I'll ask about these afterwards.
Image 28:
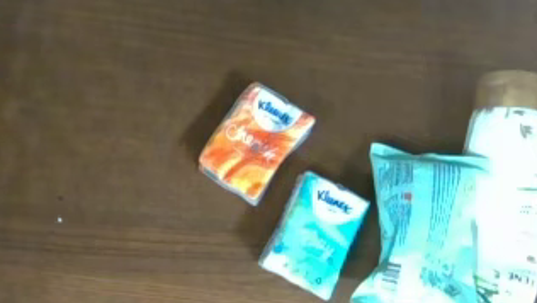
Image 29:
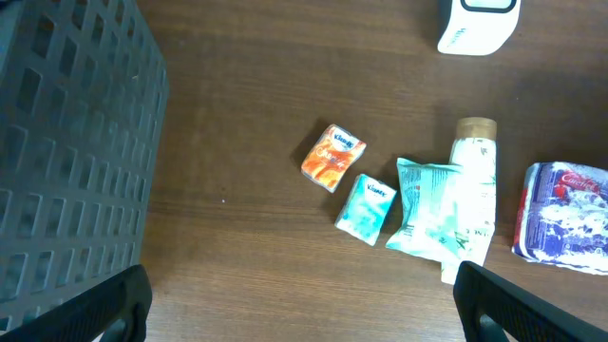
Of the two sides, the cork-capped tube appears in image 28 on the right.
